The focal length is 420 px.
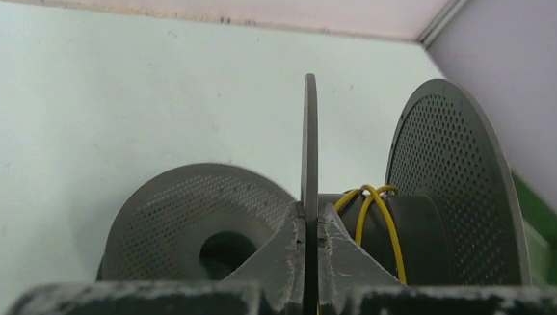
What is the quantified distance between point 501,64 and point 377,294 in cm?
94.9

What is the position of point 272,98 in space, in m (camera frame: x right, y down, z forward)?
(-0.008, -0.085, 0.607)

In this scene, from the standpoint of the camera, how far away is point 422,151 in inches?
7.62

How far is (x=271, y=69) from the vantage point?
2.119ft

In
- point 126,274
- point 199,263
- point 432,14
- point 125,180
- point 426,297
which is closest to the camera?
point 426,297

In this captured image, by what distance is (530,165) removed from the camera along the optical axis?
31.70 inches

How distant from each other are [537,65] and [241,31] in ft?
1.91

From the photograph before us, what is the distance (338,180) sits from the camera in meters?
0.57

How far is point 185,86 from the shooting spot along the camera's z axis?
55.1 centimetres

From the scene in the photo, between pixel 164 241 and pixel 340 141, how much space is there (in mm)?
339

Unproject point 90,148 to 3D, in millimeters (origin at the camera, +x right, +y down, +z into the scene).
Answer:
(-191, -9, 444)

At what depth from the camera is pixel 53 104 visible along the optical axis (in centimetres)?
45.7

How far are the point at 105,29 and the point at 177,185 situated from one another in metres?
0.28

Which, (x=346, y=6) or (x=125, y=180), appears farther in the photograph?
(x=346, y=6)

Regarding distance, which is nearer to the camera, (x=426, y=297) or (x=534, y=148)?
(x=426, y=297)

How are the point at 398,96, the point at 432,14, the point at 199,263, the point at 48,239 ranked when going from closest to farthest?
the point at 199,263
the point at 48,239
the point at 398,96
the point at 432,14

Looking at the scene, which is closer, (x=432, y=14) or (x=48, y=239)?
(x=48, y=239)

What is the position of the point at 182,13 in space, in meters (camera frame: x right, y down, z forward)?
(-0.144, -0.220, 0.649)

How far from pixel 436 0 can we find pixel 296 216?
0.89 m

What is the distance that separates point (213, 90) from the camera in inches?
22.35

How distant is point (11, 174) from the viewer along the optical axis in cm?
39.7

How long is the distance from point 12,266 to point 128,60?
280mm

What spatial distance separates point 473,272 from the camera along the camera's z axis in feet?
0.45
